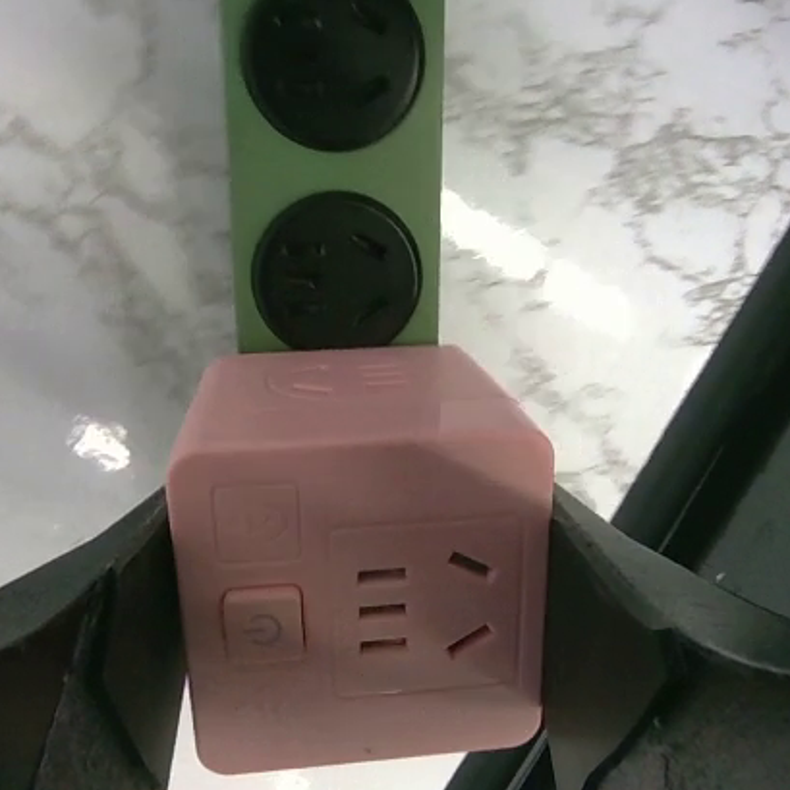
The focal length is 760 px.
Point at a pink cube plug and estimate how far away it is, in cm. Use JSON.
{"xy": [360, 572], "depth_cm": 11.6}
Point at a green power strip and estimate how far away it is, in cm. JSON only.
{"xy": [335, 147], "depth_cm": 15.4}
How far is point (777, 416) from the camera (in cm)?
24.0
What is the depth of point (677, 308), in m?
0.22
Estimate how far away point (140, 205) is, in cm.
18.6
